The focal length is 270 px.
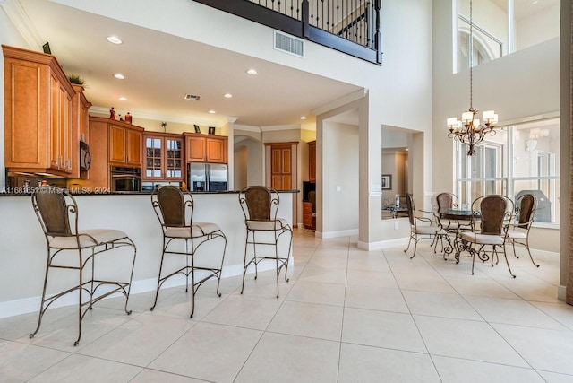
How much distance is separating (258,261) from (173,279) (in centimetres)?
101

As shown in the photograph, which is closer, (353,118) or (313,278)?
(313,278)

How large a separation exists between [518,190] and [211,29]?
575cm

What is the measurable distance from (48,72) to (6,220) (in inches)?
57.0

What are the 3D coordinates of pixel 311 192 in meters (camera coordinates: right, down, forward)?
(0.64, 0.02, 6.89)

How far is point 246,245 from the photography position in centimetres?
316

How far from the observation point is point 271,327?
2.08 meters

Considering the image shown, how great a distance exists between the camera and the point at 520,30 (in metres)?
4.80

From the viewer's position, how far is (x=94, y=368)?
161 cm

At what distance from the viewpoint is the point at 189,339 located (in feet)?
6.30

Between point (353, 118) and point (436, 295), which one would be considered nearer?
point (436, 295)

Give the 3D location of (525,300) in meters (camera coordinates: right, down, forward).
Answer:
(2.35, 1.07, 2.60)

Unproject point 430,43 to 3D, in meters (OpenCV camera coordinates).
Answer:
(3.14, -3.22, 5.79)

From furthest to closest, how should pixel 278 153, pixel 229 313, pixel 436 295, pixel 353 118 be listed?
pixel 278 153 → pixel 353 118 → pixel 436 295 → pixel 229 313

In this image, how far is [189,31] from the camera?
9.66ft

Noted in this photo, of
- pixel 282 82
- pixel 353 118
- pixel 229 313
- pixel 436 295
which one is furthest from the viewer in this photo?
pixel 353 118

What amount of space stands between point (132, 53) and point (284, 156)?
184 inches

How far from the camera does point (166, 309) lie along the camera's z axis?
2412 millimetres

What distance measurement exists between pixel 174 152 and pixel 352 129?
4.22 metres

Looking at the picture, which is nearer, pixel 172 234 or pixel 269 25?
pixel 172 234

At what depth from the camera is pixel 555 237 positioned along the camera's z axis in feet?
14.0

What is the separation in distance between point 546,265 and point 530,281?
1062mm

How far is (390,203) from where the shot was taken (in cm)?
908
